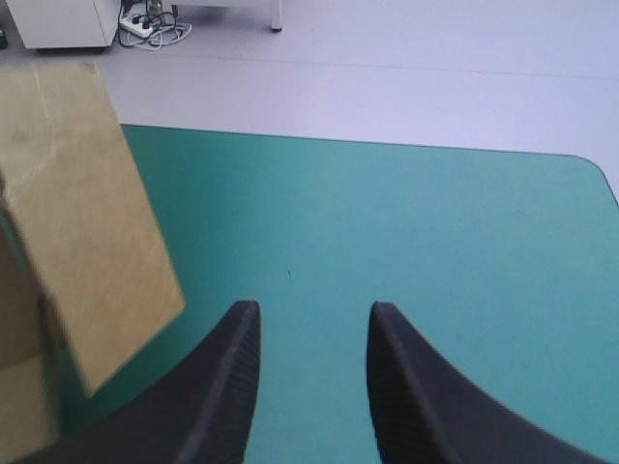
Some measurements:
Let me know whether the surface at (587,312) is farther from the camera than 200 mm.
yes
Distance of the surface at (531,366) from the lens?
~399 mm
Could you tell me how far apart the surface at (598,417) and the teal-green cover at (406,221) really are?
~233 mm
